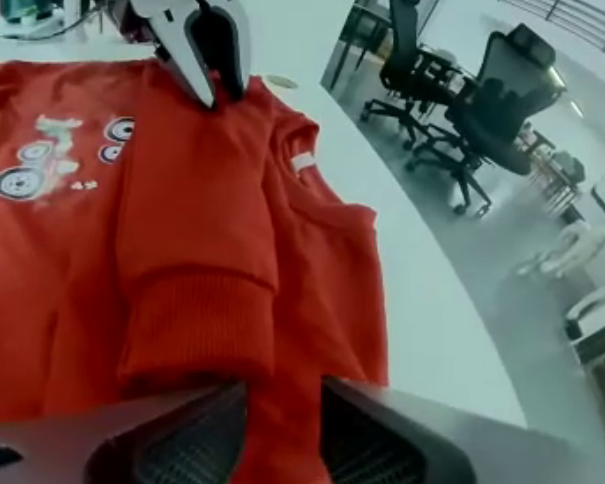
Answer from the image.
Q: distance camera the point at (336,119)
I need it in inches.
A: Roughly 15.0 in
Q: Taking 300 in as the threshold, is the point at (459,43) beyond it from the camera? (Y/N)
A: N
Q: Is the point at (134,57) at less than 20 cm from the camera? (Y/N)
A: N
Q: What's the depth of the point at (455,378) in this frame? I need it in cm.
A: Roughly 16.8 cm
